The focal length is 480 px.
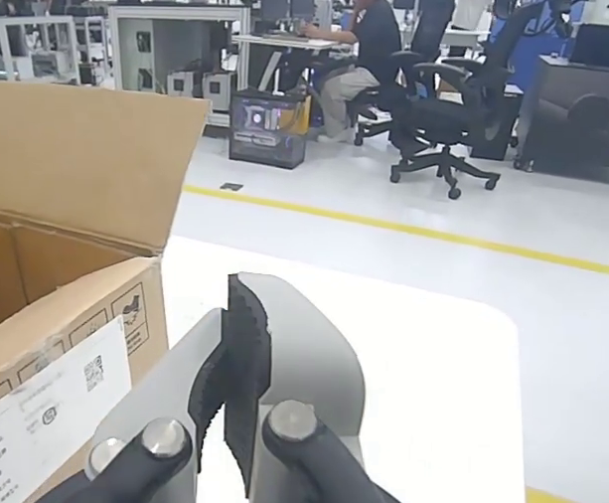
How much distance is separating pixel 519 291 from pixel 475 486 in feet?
5.742

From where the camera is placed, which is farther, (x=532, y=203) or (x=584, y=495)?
(x=532, y=203)

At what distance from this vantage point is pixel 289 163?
313.9 cm

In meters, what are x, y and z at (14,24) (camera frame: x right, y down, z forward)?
(-2.713, -2.133, 4.305)

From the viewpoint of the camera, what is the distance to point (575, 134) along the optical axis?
10.530 ft

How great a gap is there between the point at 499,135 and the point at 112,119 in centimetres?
324.4

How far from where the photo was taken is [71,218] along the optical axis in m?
0.355

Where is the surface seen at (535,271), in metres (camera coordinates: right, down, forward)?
(0.950, 0.092, 2.139)

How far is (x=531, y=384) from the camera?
1502mm

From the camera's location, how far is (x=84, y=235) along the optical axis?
35.2cm

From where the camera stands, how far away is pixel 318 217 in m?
2.466

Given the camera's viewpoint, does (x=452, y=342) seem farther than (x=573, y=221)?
No

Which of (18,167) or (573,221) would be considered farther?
(573,221)

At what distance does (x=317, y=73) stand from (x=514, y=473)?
349.5 centimetres

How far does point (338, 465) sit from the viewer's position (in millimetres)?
73

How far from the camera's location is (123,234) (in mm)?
341

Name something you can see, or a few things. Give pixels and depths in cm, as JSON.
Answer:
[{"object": "box", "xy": [53, 164], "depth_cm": 35.6}]

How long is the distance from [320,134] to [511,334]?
3.258 metres
